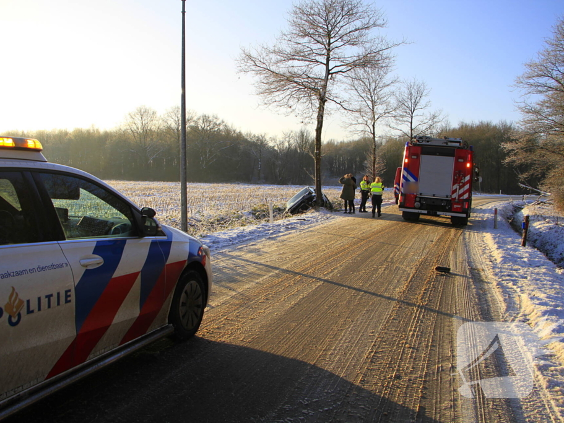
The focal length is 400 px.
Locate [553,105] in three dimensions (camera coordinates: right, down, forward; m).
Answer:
(13.21, -5.16, 19.31)

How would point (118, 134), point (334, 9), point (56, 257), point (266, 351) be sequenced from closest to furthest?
point (56, 257), point (266, 351), point (334, 9), point (118, 134)

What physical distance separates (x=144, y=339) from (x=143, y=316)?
22 centimetres

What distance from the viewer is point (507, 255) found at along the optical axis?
925 cm

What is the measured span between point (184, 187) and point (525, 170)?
6899cm

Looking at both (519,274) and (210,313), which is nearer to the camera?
(210,313)

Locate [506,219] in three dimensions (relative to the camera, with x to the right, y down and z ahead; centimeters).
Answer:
(1238, 44, 2189)

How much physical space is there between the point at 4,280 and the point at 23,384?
69 cm

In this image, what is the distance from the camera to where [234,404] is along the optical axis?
3.06 meters

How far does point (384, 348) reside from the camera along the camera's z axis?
13.8 feet

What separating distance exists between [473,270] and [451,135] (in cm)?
5696

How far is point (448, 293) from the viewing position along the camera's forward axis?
6272 millimetres

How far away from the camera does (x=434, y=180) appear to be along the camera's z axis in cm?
1534

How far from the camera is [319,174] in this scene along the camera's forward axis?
63.7 ft

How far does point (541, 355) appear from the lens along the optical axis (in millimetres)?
4061

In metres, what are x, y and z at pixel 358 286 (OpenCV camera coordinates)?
(1.23, 1.20, 6.37)

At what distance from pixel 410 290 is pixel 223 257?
3737 mm

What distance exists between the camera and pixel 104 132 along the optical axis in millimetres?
56291

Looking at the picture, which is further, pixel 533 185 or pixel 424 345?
pixel 533 185

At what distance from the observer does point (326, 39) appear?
710 inches

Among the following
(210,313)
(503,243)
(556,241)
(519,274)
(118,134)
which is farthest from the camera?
(118,134)

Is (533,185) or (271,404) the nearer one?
(271,404)

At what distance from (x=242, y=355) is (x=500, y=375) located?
7.94 ft
